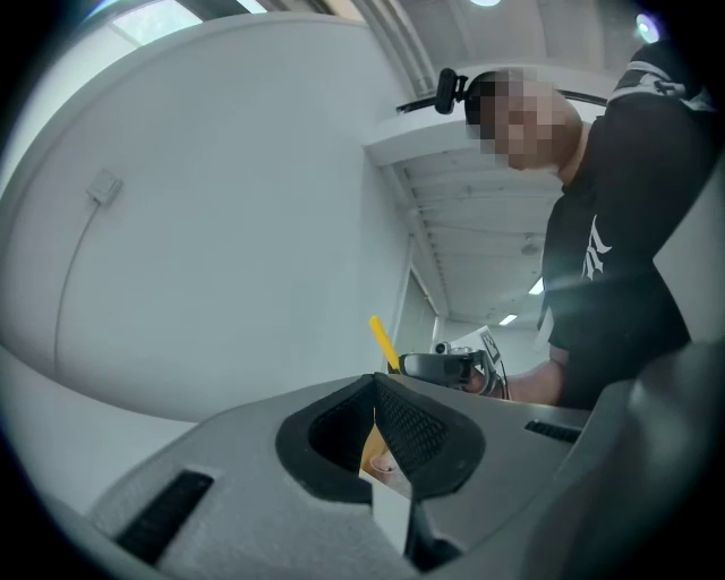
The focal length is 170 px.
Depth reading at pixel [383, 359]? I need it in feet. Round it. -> 5 ft.
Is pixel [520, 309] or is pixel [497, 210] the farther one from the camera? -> Pixel [520, 309].
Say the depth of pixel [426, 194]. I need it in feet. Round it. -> 5 ft.
